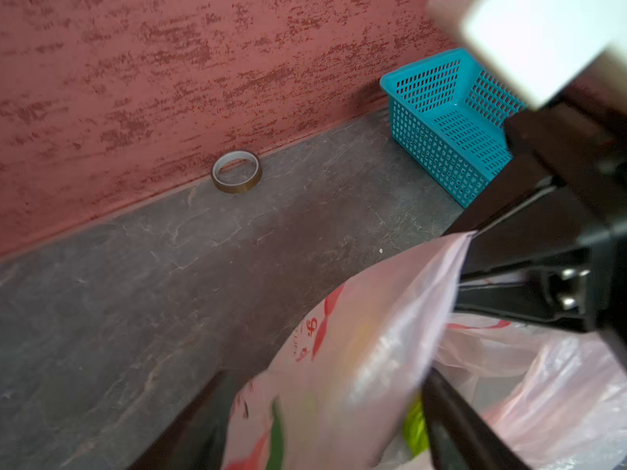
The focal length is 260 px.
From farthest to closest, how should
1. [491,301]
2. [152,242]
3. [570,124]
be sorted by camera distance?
[152,242] → [491,301] → [570,124]

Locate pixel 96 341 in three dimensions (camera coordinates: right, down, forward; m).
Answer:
(-0.285, 0.132, 0.365)

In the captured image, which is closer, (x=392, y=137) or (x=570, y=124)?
(x=570, y=124)

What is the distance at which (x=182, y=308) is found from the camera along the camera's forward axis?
38.3 cm

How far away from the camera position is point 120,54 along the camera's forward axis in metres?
0.344

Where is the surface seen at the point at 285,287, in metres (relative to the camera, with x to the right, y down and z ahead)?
(-0.040, 0.072, 0.392)

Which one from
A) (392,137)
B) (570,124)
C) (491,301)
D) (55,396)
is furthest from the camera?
(392,137)

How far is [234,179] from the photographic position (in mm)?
503

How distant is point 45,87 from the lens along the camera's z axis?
337 mm

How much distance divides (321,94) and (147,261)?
0.420 m

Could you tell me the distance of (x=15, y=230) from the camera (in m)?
0.443

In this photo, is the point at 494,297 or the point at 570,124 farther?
the point at 494,297

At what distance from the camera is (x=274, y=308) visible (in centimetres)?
37.7

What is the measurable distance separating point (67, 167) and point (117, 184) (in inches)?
2.58

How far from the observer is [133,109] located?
39.6cm

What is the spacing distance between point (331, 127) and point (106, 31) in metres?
0.378

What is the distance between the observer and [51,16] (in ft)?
0.973

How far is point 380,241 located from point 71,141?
47.1cm

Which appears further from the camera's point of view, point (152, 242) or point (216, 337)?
point (152, 242)

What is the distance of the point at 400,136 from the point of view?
51.1cm

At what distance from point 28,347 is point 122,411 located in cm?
16.4

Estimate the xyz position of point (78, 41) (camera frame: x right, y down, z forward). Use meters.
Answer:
(-0.272, -0.211, 0.319)

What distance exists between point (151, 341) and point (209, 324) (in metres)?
0.074
